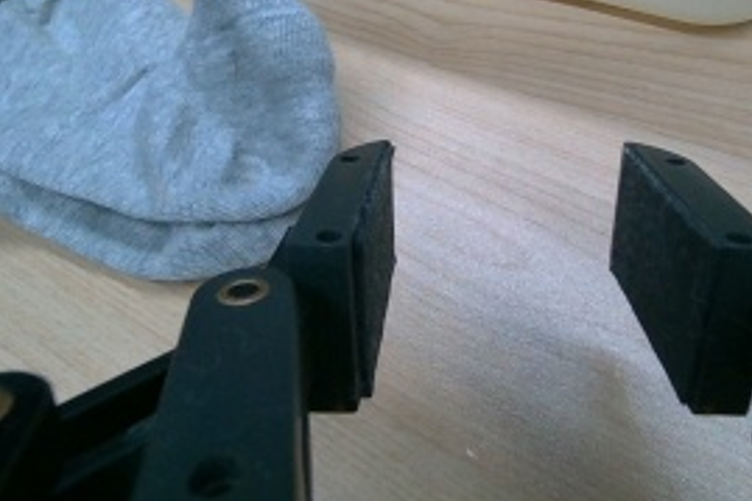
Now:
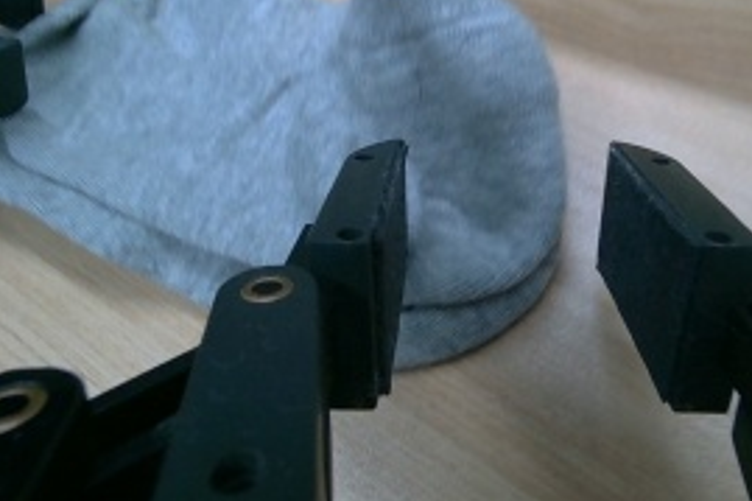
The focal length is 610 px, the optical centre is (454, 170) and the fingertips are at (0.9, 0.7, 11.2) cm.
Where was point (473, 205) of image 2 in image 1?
[274, 156]
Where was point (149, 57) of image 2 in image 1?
[35, 52]
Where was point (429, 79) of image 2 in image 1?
[243, 60]
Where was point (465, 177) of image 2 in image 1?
[269, 135]
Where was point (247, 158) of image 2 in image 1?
[104, 126]
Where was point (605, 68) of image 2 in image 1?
[406, 65]
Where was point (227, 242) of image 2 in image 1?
[75, 185]
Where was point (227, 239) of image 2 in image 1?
[75, 183]
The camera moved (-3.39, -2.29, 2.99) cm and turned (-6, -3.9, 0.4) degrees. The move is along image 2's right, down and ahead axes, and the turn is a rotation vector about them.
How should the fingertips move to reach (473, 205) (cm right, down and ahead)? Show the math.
Same point in image 1: (274, 156)
Lens distortion: small
With the camera's turn undone = (274, 156) rotated by (6, 3.9, -0.4) degrees = (317, 94)
Parallax in x = 317 - 473 = -156 px
Pixels from centre = 317 - 454 = -137 px
Depth = (focal length * move right - pixels from centre * move ahead) / parallax = (610 * (-3.39) - (-137) * 2.99) / (-156) = (-2067.9 - (-409.63)) / (-156) = -1658.27 / (-156) = 10.6 cm
Right of the camera = (x - centre x) * depth / focal length = (473 - 454) * 10.6 / 610 = 0.3 cm
Down from the camera = (y - centre y) * depth / focal length = (205 - 170) * 10.6 / 610 = 0.6 cm
From the fingertips = (right, down, depth) - fingertips = (0.3, 0.6, 10.6) - (0.9, 0.7, 11.2) = (-0.6, -0.1, -0.6) cm
Would the fingertips close on that exact spot? yes
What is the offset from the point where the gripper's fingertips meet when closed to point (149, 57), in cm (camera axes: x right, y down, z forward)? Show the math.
Same point in image 1: (35, 52)
Lens distortion: small
With the camera's turn undone = (35, 52) rotated by (6, 3.9, -0.4) degrees = (83, -6)
Parallax in x = 83 - 149 = -66 px
Pixels from centre = 83 - 454 = -371 px
Depth = (focal length * move right - pixels from centre * move ahead) / parallax = (610 * (-3.39) - (-371) * 2.99) / (-66) = (-2067.9 - (-1109.29)) / (-66) = -958.61 / (-66) = 14.5 cm
Right of the camera = (x - centre x) * depth / focal length = (149 - 454) * 14.5 / 610 = -7.2 cm
Down from the camera = (y - centre y) * depth / focal length = (57 - 170) * 14.5 / 610 = -2.7 cm
From the fingertips = (right, down, depth) - fingertips = (-7.2, -2.7, 14.5) - (0.9, 0.7, 11.2) = (-8.1, -3.4, 3.3) cm
Would the fingertips close on that exact spot? no
